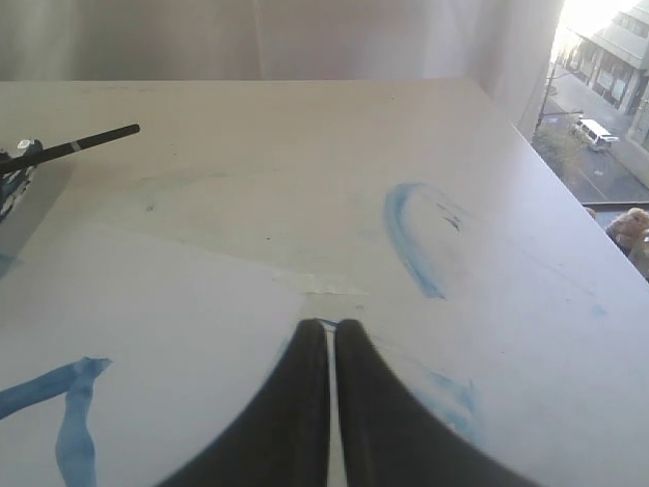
Operator: Calculate the distance from the point at (231, 315) to the point at (166, 382). In centimeters, please.
Robot: around 6.2 cm
Operator: Is the camera closer to the point at (407, 12) than to the point at (166, 382)? Write 1 for yes and 0 for no.
Robot: 0
Operator: What's the distance to the point at (231, 315) from the camera position? In centimeters, please.
Robot: around 34.6 cm
Operator: Which is nearer in depth, the point at (394, 477) or the point at (366, 218)?
Robot: the point at (394, 477)
Operator: How far is the point at (206, 116) from where the picture was taken? In centimeters, please.
Robot: around 60.5 cm
Operator: I'd like the distance from the camera to the point at (351, 129). In centimeters, please.
Robot: around 59.6 cm
Operator: Give an estimate of the distance between the point at (206, 116) and the point at (366, 218). In centimeters, please.
Robot: around 27.1 cm
